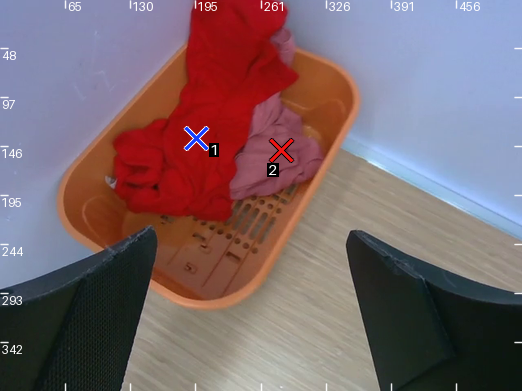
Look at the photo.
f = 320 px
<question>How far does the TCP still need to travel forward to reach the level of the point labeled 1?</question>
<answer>About 30.7cm</answer>
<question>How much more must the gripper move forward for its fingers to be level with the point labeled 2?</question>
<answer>About 32.8cm</answer>
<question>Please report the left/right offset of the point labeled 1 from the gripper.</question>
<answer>9.6cm to the left</answer>
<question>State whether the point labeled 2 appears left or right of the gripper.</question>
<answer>Right</answer>
